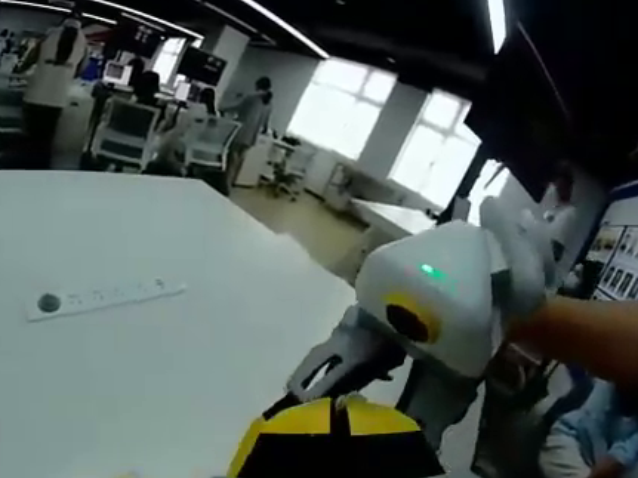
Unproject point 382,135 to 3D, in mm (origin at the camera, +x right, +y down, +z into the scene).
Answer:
(1030, -1719, 4905)

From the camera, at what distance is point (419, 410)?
0.136m

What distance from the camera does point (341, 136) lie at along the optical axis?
523.5 cm

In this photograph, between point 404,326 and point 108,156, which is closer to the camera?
point 404,326

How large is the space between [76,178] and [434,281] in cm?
97.7

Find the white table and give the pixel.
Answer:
[82, 373]

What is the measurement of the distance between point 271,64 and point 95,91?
4199 millimetres

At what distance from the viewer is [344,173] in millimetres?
5016

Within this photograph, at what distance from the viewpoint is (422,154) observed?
4641mm

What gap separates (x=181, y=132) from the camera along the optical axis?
285.0 cm

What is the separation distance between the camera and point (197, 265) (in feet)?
2.029

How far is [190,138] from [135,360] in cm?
282.5

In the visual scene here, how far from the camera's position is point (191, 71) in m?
2.937

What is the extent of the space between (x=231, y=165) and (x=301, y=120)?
98.94 inches

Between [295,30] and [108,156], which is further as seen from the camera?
[295,30]

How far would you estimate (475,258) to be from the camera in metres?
0.116

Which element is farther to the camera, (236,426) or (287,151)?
(287,151)

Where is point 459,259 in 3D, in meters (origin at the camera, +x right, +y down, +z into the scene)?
(0.056, 0.008, 0.116)
